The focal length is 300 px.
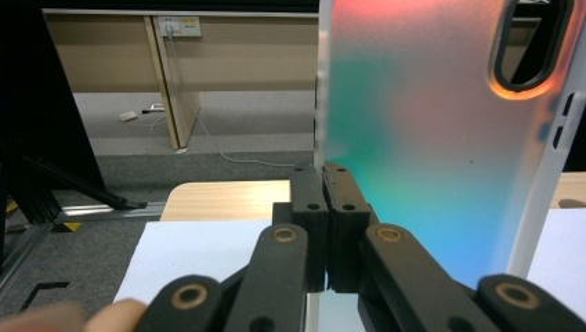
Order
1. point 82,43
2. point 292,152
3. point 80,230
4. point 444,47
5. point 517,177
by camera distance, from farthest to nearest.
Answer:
point 292,152, point 82,43, point 80,230, point 517,177, point 444,47

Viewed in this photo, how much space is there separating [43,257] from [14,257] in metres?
0.079

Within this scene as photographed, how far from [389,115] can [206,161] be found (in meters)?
1.596

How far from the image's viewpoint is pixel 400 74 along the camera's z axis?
0.396ft

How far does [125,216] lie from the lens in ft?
3.996

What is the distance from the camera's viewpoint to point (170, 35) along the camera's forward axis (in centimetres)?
137.2

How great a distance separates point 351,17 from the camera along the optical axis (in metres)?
0.110

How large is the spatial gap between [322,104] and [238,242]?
0.227 metres

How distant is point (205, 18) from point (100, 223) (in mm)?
990

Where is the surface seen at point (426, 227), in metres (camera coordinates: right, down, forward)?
(0.070, 0.032, 0.157)

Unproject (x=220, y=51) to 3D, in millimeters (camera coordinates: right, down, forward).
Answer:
(-352, -559, 1461)

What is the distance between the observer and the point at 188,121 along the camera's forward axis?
6.137 feet

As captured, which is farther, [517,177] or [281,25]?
[281,25]

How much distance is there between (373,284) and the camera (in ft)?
0.223

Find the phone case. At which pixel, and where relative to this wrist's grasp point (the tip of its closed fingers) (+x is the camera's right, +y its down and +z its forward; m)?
[444, 139], offset (0.058, -0.020, 0.020)

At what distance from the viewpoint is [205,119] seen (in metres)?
2.058

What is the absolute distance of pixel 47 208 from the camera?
1.166m

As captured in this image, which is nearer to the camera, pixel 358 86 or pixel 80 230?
pixel 358 86
